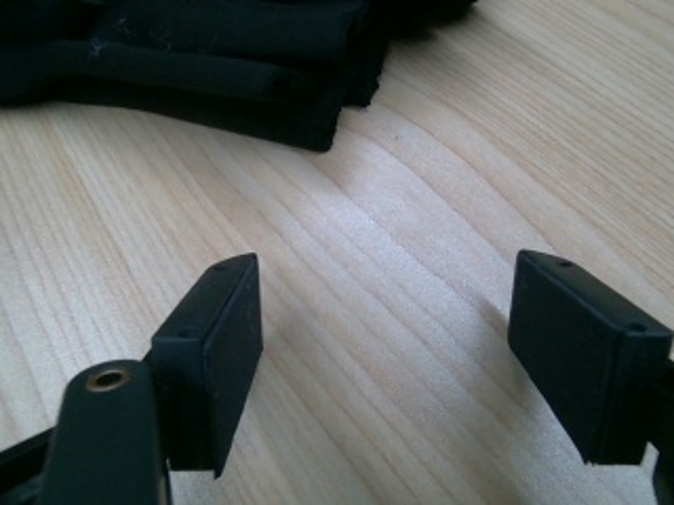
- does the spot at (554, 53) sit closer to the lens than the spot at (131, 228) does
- No
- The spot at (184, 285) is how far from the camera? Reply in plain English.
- Close to 11.6 centimeters.
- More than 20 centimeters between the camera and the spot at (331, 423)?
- No
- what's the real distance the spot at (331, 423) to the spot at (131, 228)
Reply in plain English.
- It comes to 7.4 centimeters.
